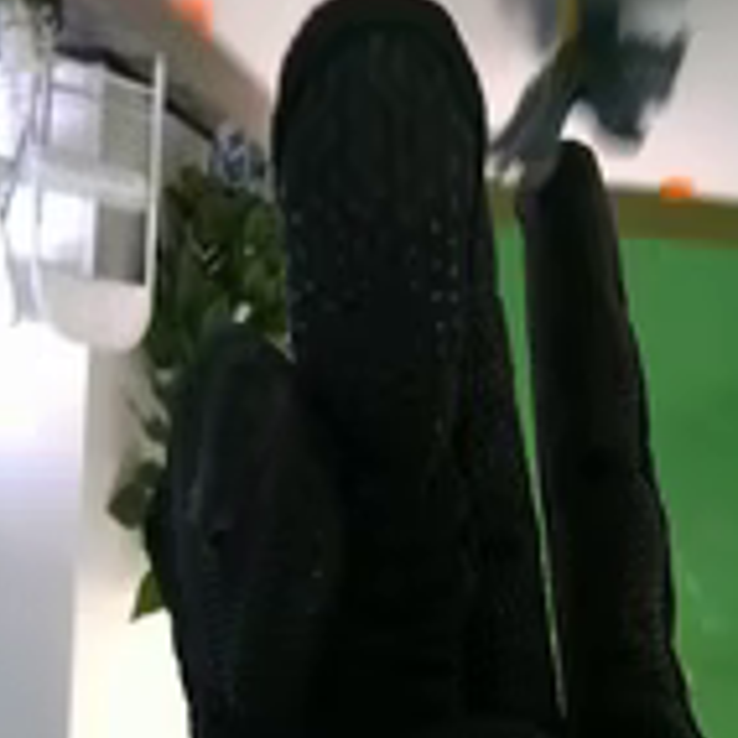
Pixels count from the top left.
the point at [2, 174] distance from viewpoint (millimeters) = 2440
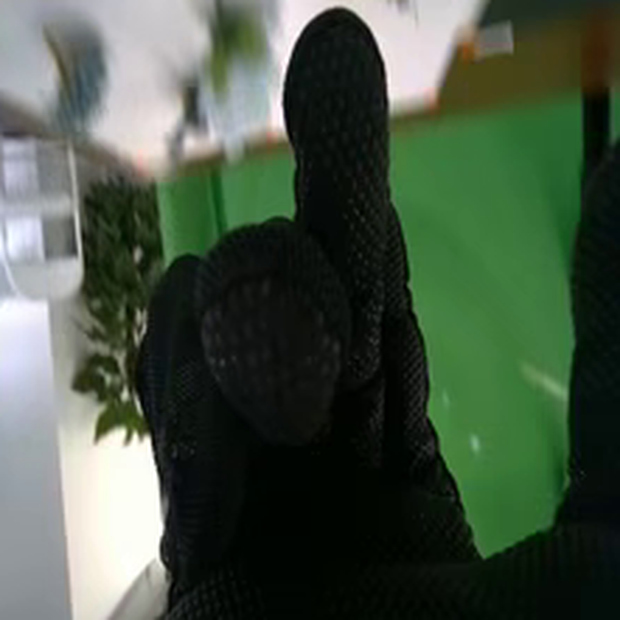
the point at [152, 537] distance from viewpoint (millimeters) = 3146
